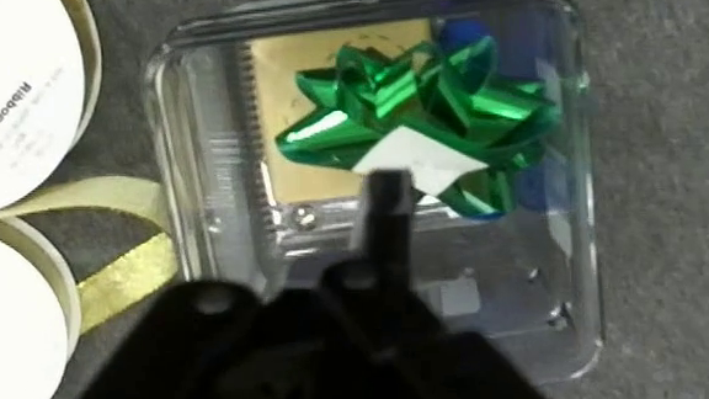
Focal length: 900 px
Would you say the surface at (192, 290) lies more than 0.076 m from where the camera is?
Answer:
Yes
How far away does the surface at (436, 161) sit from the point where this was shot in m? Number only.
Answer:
0.218
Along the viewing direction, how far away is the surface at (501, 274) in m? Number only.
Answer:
0.268
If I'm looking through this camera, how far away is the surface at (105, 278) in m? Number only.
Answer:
0.330
